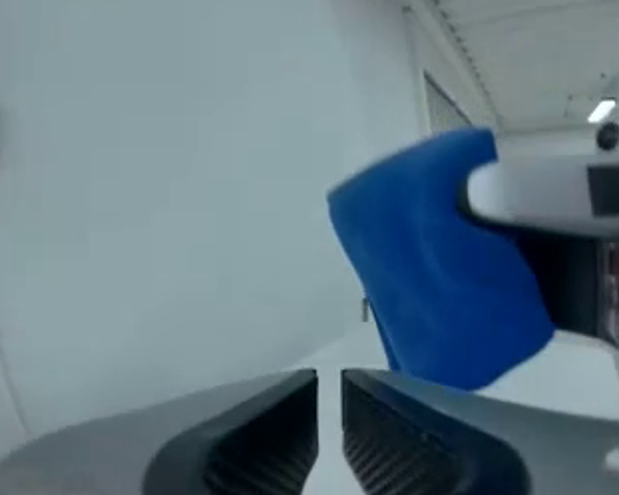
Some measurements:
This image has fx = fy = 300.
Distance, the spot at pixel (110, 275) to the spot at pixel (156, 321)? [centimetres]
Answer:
approx. 13 cm
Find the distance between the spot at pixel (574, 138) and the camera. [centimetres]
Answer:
approx. 356 cm
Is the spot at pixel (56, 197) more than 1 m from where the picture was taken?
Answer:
no
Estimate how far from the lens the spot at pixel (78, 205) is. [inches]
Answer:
approx. 18 in
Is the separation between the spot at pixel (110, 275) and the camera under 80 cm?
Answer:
yes
